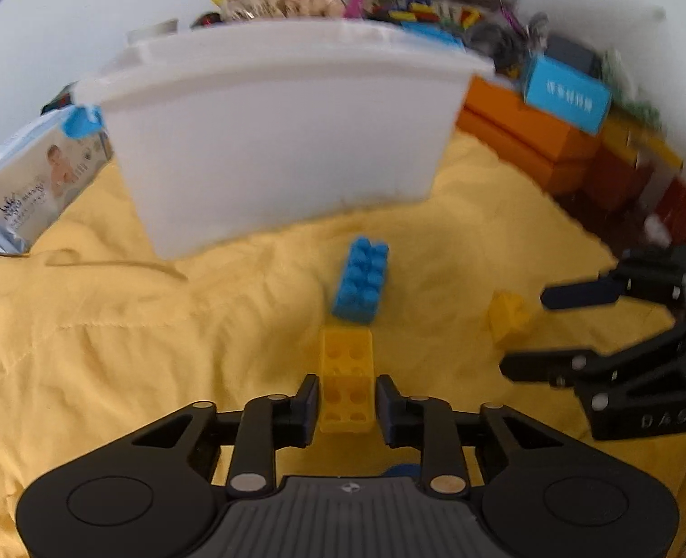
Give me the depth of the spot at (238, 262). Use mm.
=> 212 millimetres
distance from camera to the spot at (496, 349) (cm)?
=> 18.9 centimetres
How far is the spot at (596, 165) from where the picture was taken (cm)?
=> 36.0 centimetres
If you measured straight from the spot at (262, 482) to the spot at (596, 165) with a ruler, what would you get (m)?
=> 0.524 metres
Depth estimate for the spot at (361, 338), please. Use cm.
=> 15.4 centimetres
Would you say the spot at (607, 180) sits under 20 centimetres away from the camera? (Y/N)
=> N
